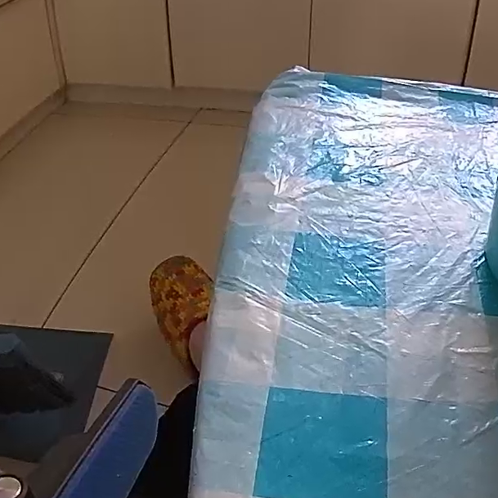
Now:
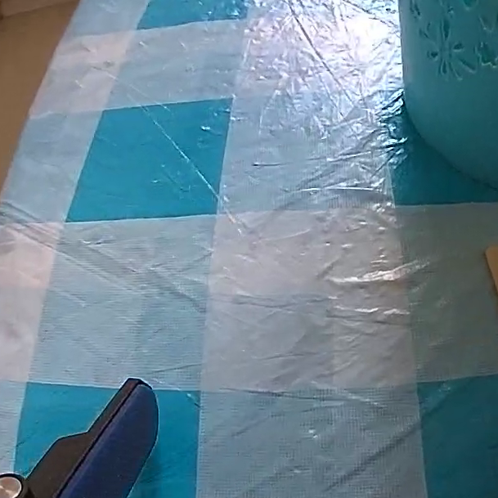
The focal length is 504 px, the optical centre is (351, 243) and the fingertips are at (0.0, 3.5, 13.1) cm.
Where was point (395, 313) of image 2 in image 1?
[486, 369]
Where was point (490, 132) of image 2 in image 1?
out of view
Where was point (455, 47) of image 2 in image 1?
out of view
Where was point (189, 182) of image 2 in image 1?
[364, 287]
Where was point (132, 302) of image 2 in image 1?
[340, 349]
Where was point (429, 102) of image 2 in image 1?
out of view
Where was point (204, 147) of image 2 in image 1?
[371, 268]
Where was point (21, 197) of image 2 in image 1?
[245, 276]
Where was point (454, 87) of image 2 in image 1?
out of view
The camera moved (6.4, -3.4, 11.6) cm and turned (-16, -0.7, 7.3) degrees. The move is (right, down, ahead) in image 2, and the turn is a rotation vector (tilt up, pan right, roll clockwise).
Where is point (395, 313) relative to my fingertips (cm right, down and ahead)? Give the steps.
In image 1: (486, 369)
Lens distortion: too large to triangulate
Estimated depth ≈ 13.5 cm
Right of the camera = (x - centre x) · depth / focal length = (395 - 351) · 13.5 / 504 = 1.2 cm
Down from the camera = (y - centre y) · depth / focal length = (313 - 243) · 13.5 / 504 = 1.9 cm
From the fingertips = (right, down, depth) - fingertips = (1.2, 1.9, 13.5) - (0.0, 3.5, 13.1) = (1.2, -1.6, 0.4) cm
If I closed now, would that point be between the fingertips? maybe
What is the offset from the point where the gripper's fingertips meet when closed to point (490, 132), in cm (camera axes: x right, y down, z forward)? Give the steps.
In image 1: out of view, so can't triangulate
Estimated depth ≈ 14.0 cm
Right of the camera ≈ 4.0 cm
Down from the camera ≈ -3.2 cm
From the fingertips = (right, down, depth) - fingertips = (4.0, -3.2, 14.0) - (0.0, 3.5, 13.1) = (4.0, -6.7, 0.9) cm
If I closed now, would that point be between the fingertips? no
